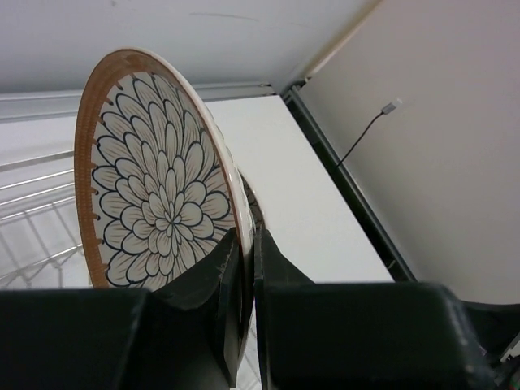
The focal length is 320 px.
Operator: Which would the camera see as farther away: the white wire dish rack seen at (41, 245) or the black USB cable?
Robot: The black USB cable
